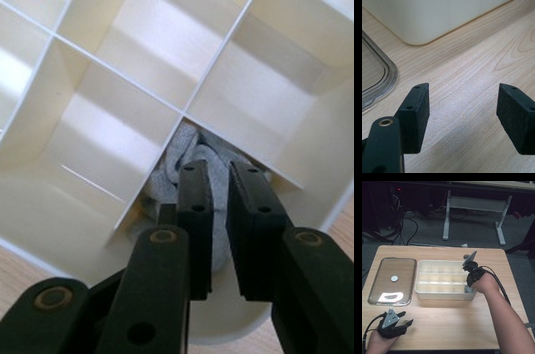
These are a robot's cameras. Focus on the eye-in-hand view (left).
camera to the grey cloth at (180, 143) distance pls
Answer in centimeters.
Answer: 16.1 centimeters
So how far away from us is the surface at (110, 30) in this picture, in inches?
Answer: 6.6 inches
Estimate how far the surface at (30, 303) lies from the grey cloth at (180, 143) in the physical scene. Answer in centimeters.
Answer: 11.4 centimeters
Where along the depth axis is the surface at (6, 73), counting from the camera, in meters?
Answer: 0.173 meters
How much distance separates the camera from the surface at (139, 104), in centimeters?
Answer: 17.3 centimeters
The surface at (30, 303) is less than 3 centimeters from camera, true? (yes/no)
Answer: no
